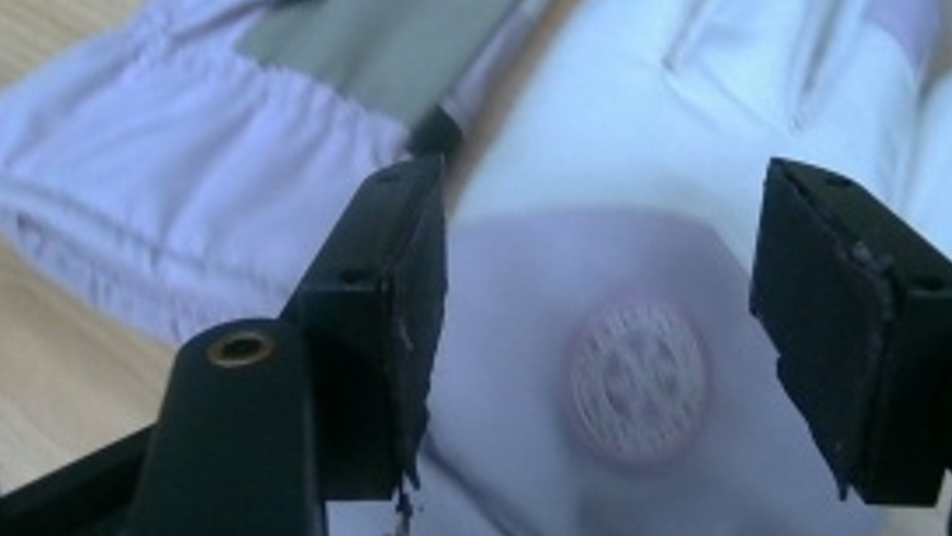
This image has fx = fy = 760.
Prompt: To push the round stitched badge off the nearer of the photo's left and right edges, which side of it do I poke, left or right?
Response: left

Prompt: Which way would a fan aimed from the glove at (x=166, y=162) at the round stitched badge push the air, right or left as seen by the camera?
Response: right

Prompt: Gust hitting the glove on its outward-facing side: would it move right or left in the photo?
Response: right

